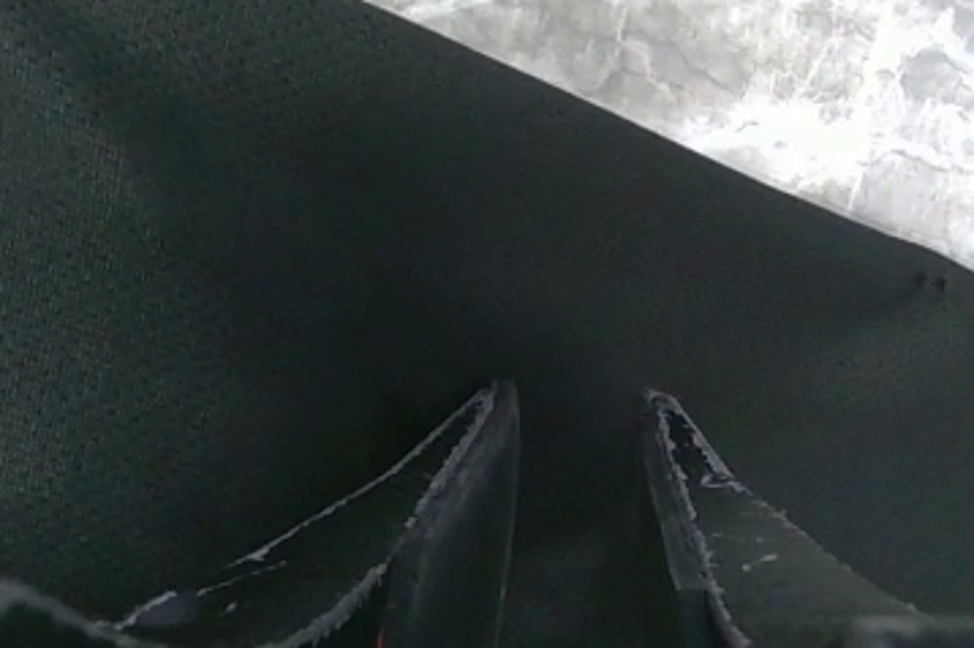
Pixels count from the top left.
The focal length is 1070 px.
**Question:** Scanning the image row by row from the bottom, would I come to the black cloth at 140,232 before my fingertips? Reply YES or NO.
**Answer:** NO

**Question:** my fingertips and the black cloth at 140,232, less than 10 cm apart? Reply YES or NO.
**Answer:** YES

